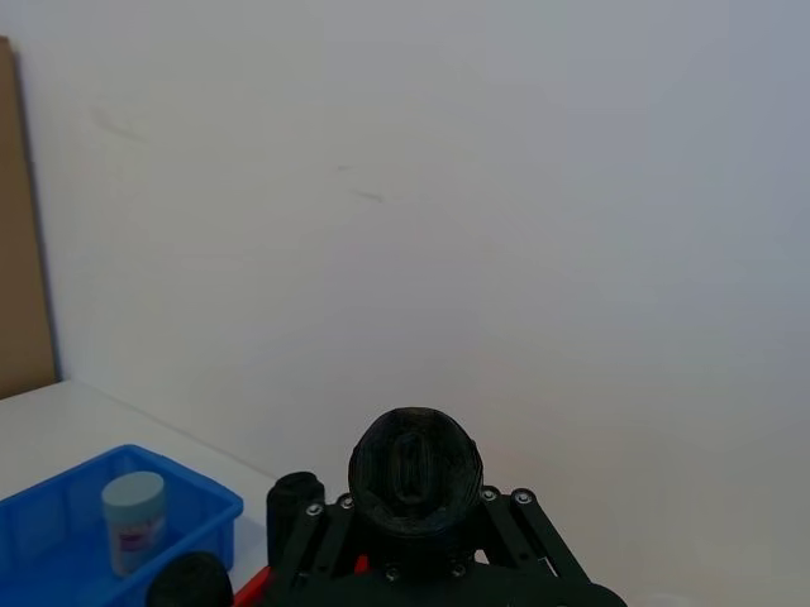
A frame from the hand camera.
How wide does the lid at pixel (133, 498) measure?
Somewhere near 4.9 cm.
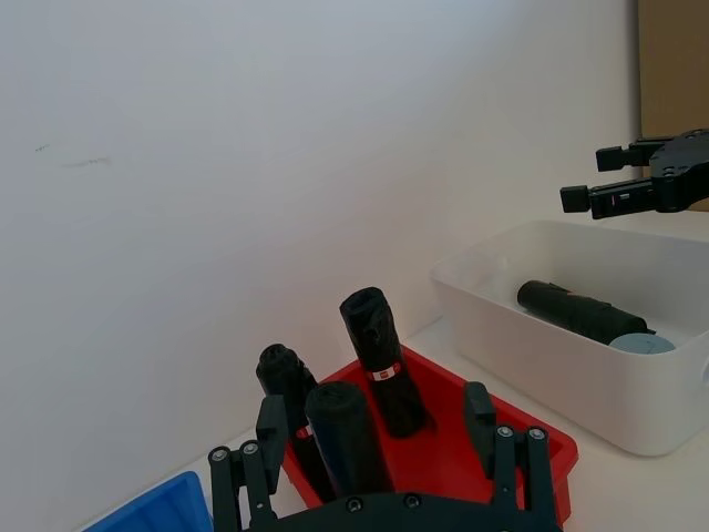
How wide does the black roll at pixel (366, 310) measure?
Somewhere near 3.8 cm.
